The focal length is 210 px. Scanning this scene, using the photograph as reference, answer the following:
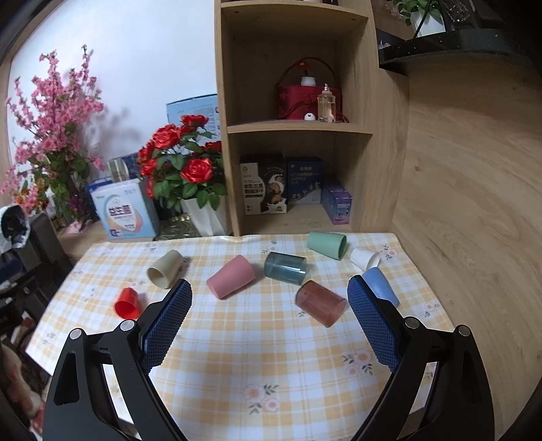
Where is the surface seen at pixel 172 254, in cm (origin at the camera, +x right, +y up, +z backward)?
(-26.8, -8.1, -54.6)

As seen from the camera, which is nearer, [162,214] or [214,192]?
[214,192]

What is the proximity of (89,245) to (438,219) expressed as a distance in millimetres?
1357

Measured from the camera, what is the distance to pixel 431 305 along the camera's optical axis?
15.29 inches

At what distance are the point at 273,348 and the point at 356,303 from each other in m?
0.34

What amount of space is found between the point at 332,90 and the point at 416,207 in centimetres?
50.0

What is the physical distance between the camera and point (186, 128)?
20.49 inches

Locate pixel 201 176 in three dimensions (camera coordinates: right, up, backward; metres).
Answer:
(-0.165, 0.123, -0.496)

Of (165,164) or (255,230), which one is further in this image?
(255,230)

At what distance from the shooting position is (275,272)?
50.4 cm

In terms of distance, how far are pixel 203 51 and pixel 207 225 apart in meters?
0.76

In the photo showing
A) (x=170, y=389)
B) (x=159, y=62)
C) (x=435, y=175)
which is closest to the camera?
(x=170, y=389)

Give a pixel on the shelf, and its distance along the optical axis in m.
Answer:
[298, 128], 0.505 m

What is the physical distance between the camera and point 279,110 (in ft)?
2.28

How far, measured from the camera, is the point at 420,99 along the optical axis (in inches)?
15.21

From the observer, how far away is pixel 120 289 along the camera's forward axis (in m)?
0.49

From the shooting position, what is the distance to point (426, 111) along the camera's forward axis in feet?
1.24

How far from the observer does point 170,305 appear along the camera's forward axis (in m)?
0.09
